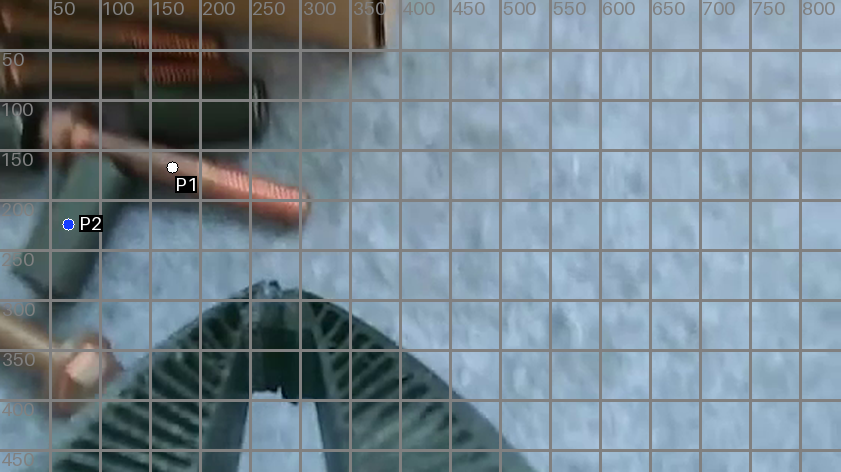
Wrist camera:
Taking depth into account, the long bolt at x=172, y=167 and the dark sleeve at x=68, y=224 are 3.0 cm apart.
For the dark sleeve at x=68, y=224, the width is 1.9 cm.
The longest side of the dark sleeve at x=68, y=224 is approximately 3.8 cm.
